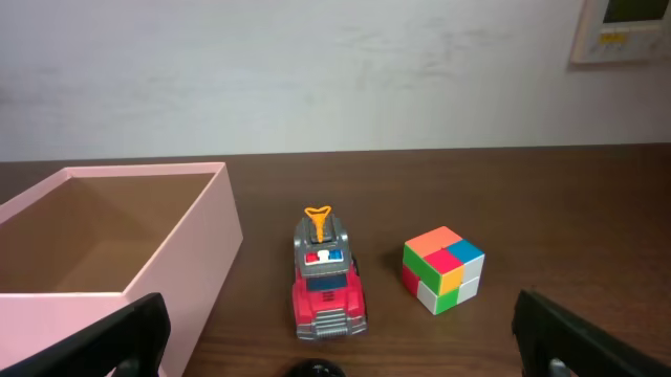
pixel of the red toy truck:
[327, 288]
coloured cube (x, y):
[444, 269]
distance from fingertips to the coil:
No coil in view.
